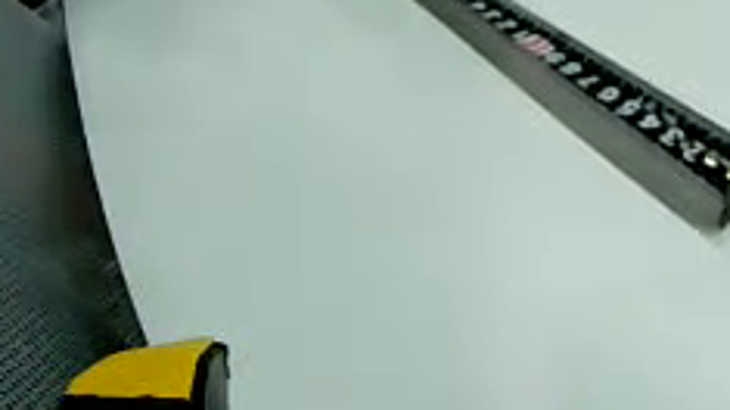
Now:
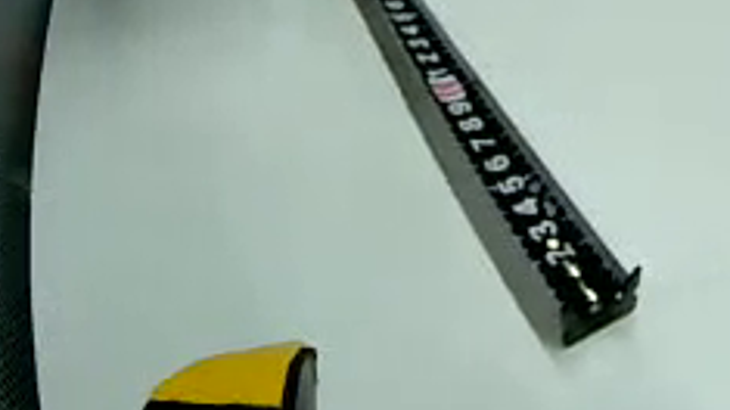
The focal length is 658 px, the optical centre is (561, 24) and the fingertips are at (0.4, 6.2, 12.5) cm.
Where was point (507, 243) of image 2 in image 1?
[642, 156]
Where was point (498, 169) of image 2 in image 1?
[612, 98]
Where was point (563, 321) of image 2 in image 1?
[718, 202]
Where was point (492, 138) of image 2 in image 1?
[595, 75]
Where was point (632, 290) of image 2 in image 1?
out of view
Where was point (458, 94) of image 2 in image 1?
[548, 48]
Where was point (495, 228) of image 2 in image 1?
[625, 147]
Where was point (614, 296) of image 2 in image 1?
out of view
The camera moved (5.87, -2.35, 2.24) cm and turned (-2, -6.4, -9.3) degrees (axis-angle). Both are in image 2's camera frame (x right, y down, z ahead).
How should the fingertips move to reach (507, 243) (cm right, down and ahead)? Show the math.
Match in image 1: (642, 156)
Lens distortion: small
With the camera's turn undone = (642, 156) rotated by (2, 6.4, 9.3) degrees = (696, 152)
Parallax in x = 696 − 507 = 189 px
Pixels from centre = 696 − 561 = 135 px
Depth = (focal length × move right − pixels from centre × move ahead) / parallax = (658 × 5.87 − 135 × 2.24) / 189 = (3862.46 − 302.4) / 189 = 3560.06 / 189 = 18.8 cm
Right of the camera ≈ -1.6 cm
Down from the camera ≈ 6.5 cm
From the fingertips = (right, down, depth) − fingertips = (-1.6, 6.5, 18.8) − (0.4, 6.2, 12.5) = (-2.0, 0.3, 6.3) cm
Would closing now pinch that exact spot? no
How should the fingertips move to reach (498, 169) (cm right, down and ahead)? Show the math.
Match in image 1: (612, 98)
Lens distortion: small
With the camera's turn undone = (612, 98) rotated by (2, 6.4, 9.3) degrees = (675, 89)
Parallax in x = 675 − 498 = 177 px
Pixels from centre = 675 − 561 = 114 px
Depth = (focal length × move right − pixels from centre × move ahead) / parallax = (658 × 5.87 − 114 × 2.24) / 177 = (3862.46 − 255.36) / 177 = 3607.1 / 177 = 20.4 cm
Right of the camera = (x − centre x) × depth / focal length = (498 − 561) × 20.4 / 658 = -2.0 cm
Down from the camera = (y − centre y) × depth / focal length = (169 − 24) × 20.4 / 658 = 4.5 cm
From the fingertips = (right, down, depth) − fingertips = (-2.0, 4.5, 20.4) − (0.4, 6.2, 12.5) = (-2.4, -1.7, 7.9) cm
Would closing now pinch that exact spot? no
